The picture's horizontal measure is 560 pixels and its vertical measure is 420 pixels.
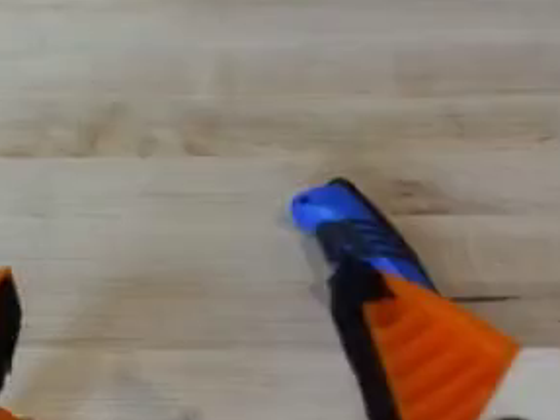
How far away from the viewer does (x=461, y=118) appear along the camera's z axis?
52.4 centimetres

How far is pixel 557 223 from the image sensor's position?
493 mm

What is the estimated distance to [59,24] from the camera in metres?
0.538

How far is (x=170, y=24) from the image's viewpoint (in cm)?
54.4

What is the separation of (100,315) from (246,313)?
93mm

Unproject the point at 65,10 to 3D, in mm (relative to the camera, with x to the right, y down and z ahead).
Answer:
(-167, -156, 544)

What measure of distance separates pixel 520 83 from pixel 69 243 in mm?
333

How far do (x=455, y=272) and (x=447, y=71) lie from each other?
153mm

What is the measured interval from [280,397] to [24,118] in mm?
267

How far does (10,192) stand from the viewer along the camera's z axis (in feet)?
1.552

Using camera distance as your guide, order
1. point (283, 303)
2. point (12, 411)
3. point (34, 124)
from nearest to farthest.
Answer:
1. point (12, 411)
2. point (283, 303)
3. point (34, 124)

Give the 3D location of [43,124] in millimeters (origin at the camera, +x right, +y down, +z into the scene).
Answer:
(-170, -63, 498)

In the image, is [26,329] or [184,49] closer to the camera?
[26,329]

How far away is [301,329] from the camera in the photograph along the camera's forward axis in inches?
17.64

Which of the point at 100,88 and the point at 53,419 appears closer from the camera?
the point at 53,419

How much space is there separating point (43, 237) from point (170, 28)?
19.1 centimetres

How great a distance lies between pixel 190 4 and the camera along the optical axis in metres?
0.553

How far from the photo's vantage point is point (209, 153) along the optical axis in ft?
1.632

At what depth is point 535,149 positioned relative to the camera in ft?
1.694

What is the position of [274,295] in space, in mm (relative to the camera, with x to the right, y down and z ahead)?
(-5, 54, 456)

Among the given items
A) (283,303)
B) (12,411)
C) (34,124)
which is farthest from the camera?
(34,124)

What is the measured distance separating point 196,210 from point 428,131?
0.555 ft

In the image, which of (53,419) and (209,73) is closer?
(53,419)
